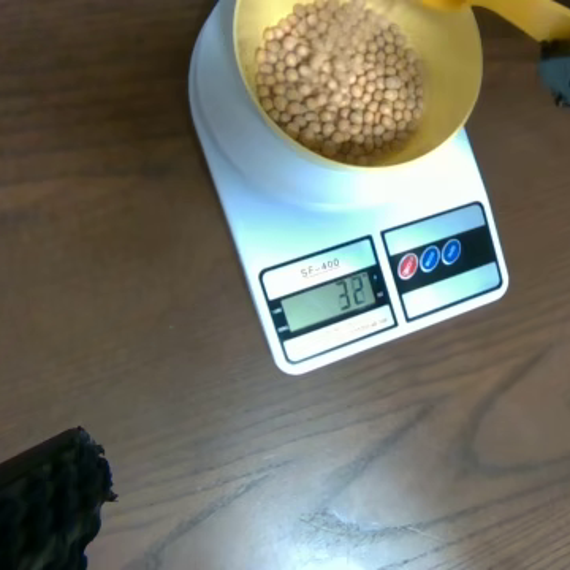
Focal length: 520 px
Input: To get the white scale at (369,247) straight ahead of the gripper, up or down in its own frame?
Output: Down
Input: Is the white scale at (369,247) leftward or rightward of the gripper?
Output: Right
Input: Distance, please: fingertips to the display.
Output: 19.8 centimetres
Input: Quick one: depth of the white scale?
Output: 29.4 centimetres
